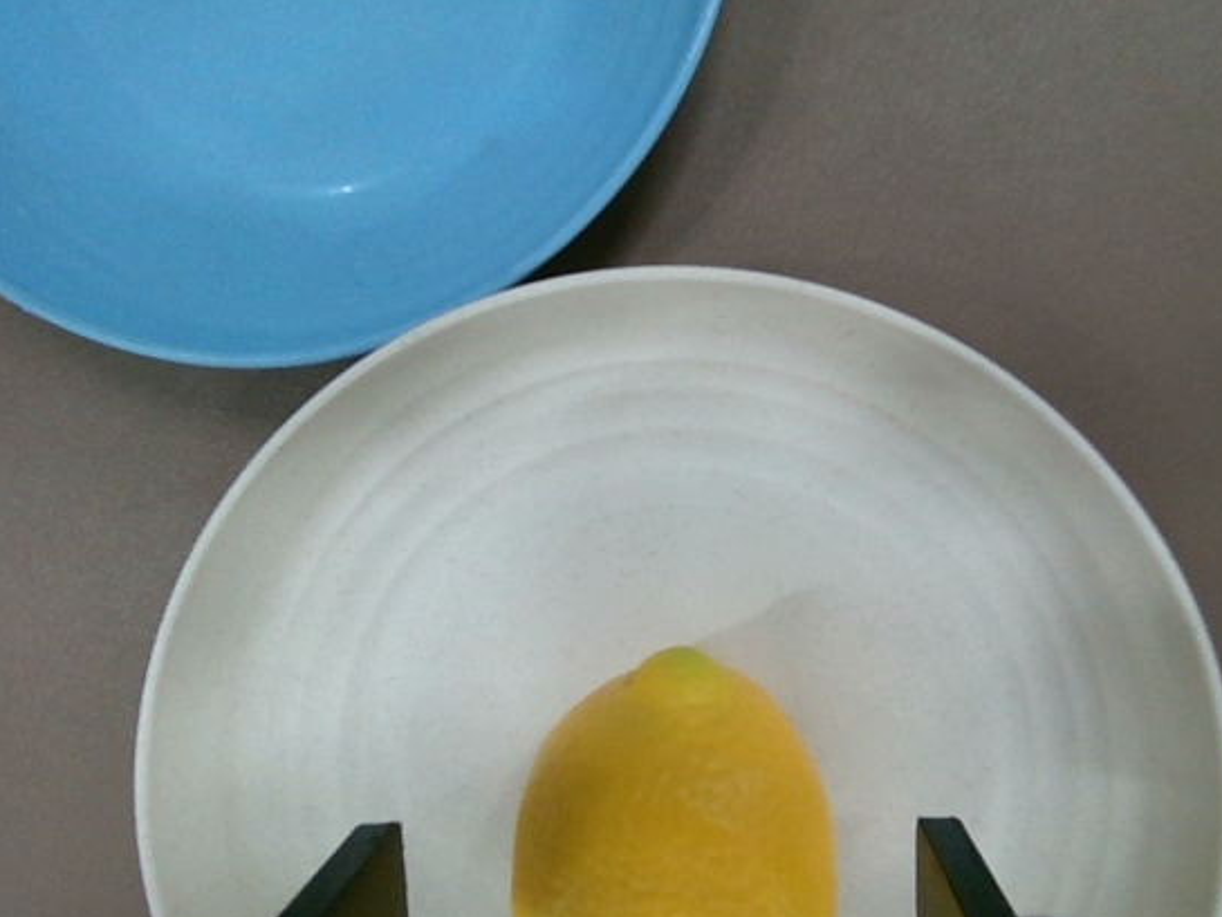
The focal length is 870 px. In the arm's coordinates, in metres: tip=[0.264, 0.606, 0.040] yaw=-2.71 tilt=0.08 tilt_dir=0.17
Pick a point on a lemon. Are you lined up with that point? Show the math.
Lemon: pixel (673, 857)
Where the gripper would land: (661, 834)
Offset right in the picture ≈ 0.003 m
Offset up in the picture ≈ 0.000 m
Picture right, in the arm's axes = (cos(yaw), sin(yaw)) = (cos(-2.71), sin(-2.71)) = (-0.908, -0.418)
Picture up, in the arm's axes = (-sin(yaw), cos(yaw)) = (0.418, -0.908)
Move = offset right × picture right + offset up × picture up = 0.003 × (-0.908, -0.418) + 0.000 × (0.418, -0.908) = (-0.003, -0.001) m
New position = tip + move = (0.264, 0.606) + (-0.003, -0.001) = (0.261, 0.605) m
Length of the move = √((-0.003)² + (-0.001)²) = 0.003 m
Lined up (within 0.02 m)? 0.003 < 0.02, so yes
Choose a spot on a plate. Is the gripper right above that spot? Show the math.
Plate: pixel (1050, 559)
Where the gripper would land: (661, 834)
Offset right in the picture ≈ 0.076 m
Offset up in the picture ≈ 0.050 m
Picture right, in the arm's axes = (cos(yaw), sin(yaw)) = (cos(-2.71), sin(-2.71)) = (-0.908, -0.418)
Picture up, in the arm's axes = (-sin(yaw), cos(yaw)) = (0.418, -0.908)
Move = offset right × picture right + offset up × picture up = 0.076 × (-0.908, -0.418) + 0.050 × (0.418, -0.908) = (-0.048, -0.077) m
New position = tip + move = (0.264, 0.606) + (-0.048, -0.077) = (0.216, 0.529) m
Length of the move = √((-0.048)² + (-0.077)²) = 0.091 m
Lined up (within 0.02 m)? 0.091 ≥ 0.02, so no
